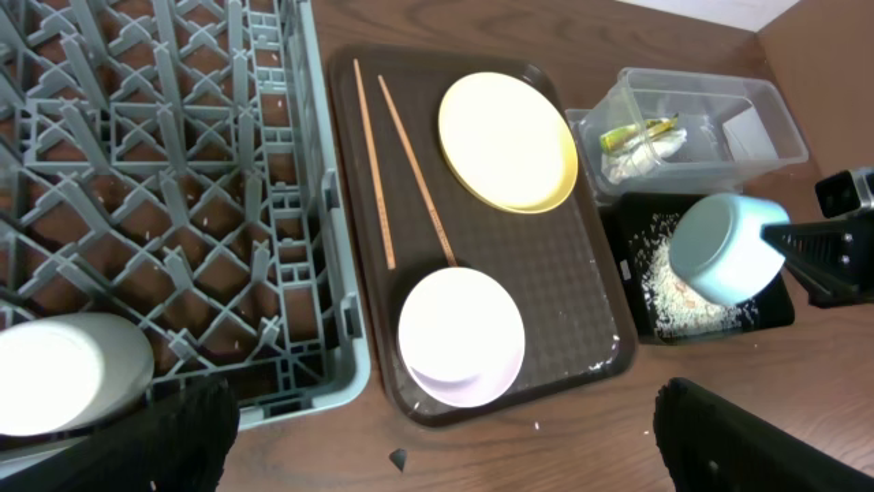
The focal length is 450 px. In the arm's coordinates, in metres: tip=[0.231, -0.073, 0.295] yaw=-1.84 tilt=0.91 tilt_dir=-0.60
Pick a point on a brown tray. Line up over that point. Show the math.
Brown tray: pixel (541, 253)
Where the gripper would land: (305, 417)
Gap right in the picture ≈ 0.252 m
Gap up in the picture ≈ 0.181 m
Picture right, in the arm's axes = (cos(yaw), sin(yaw)) = (cos(-1.84), sin(-1.84)) = (-0.266, -0.964)
Picture up, in the arm's axes = (-sin(yaw), cos(yaw)) = (0.964, -0.266)
Move = gap right × picture right + gap up × picture up = 0.252 × (-0.266, -0.964) + 0.181 × (0.964, -0.266) = (0.107, -0.291) m
Target = tip + move = (0.231, -0.073) + (0.107, -0.291) = (0.338, -0.364) m
Length of the move = √(0.107² + (-0.291)²) = 0.310 m
Lined up already (within 0.02 m)? 0.310 ≥ 0.02, so no
